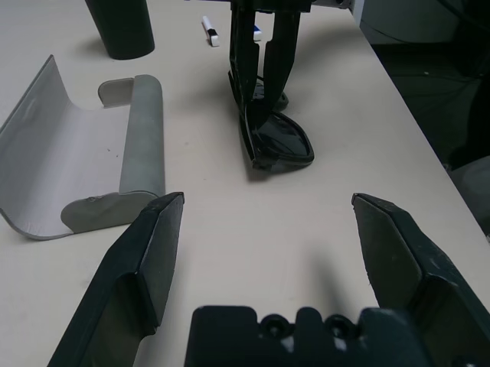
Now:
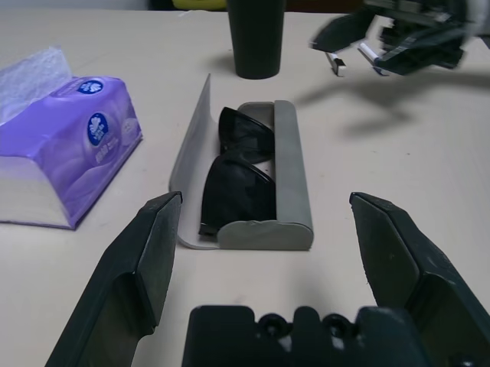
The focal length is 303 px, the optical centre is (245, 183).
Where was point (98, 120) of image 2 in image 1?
out of view
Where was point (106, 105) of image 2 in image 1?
out of view
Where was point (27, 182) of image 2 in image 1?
out of view
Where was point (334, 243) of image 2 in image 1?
[189, 206]
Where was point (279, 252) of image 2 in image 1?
hidden
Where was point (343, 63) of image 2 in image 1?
[215, 33]
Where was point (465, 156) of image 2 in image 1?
[318, 106]
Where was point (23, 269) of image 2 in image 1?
out of view
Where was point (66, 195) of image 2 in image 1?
out of view
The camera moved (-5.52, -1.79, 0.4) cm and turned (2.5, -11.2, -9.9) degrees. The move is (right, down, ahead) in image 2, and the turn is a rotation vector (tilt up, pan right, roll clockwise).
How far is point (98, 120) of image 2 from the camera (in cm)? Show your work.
Match in image 1: out of view, so can't triangulate
Depth ≈ 22.8 cm
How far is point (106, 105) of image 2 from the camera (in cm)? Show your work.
Match in image 1: out of view, so can't triangulate
Depth ≈ 23.6 cm
